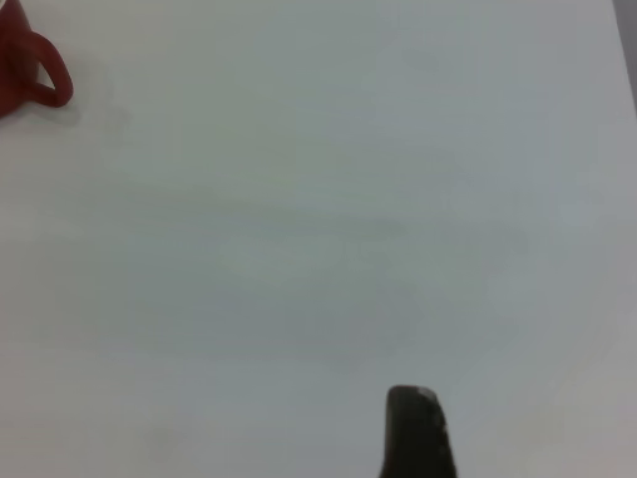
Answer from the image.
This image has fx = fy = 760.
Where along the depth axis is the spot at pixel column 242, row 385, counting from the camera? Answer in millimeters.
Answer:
463 millimetres or so.
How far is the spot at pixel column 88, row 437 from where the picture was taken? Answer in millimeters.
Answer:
438 millimetres or so.
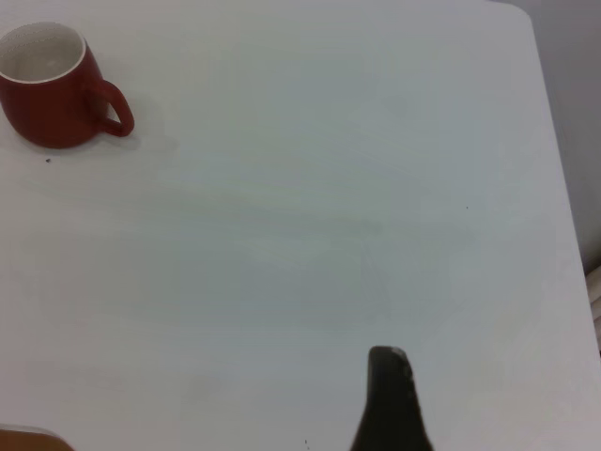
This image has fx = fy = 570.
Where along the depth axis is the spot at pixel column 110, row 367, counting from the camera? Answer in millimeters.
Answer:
446 millimetres or so.
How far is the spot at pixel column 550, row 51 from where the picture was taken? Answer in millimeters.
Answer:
700 millimetres or so.
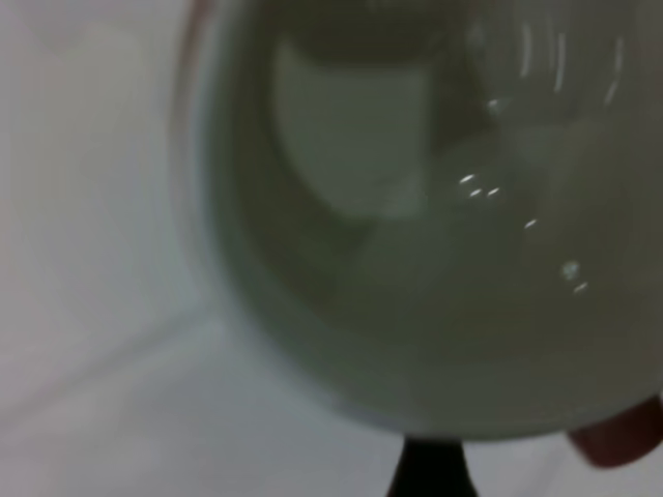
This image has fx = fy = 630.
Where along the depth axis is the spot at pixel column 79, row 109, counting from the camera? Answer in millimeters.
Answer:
136 millimetres or so.
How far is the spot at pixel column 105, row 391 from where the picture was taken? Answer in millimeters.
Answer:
164 millimetres or so.
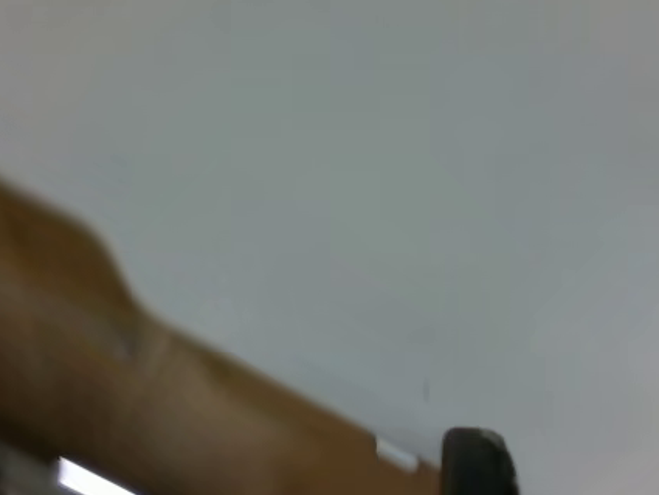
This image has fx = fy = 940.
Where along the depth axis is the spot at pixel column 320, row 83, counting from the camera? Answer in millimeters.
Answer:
489 millimetres or so.
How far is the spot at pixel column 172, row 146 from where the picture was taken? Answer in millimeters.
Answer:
480 millimetres or so.
